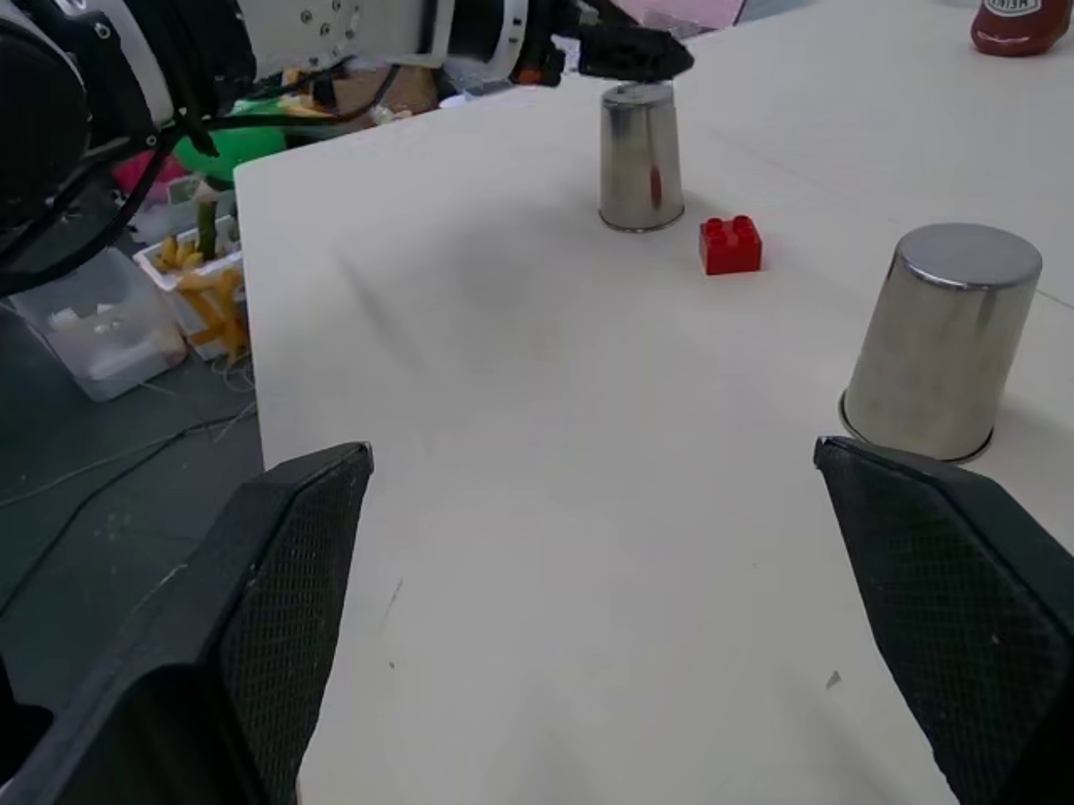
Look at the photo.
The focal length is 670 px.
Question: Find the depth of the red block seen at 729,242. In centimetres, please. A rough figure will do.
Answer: 37 cm

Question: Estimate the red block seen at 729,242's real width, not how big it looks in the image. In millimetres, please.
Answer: 32 mm

